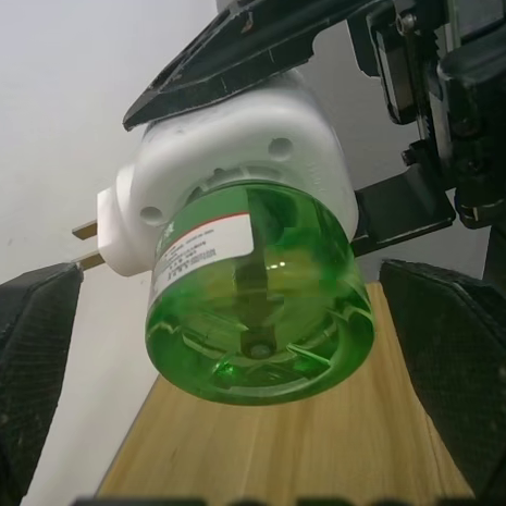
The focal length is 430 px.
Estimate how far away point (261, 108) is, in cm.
9.1
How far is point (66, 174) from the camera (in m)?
0.285
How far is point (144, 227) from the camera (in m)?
0.105
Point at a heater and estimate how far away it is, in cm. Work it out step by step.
Position in the image: (223, 148)
Edges: (177, 115), (284, 401)
Size in pixels = sqrt((284 - 177)^2 + (401 - 115)^2) = 305 px
Physical size: about 7.0 cm
Depth = focal length * physical size / size in pixels = 430 * 7.0 / 305 = 9.9 cm
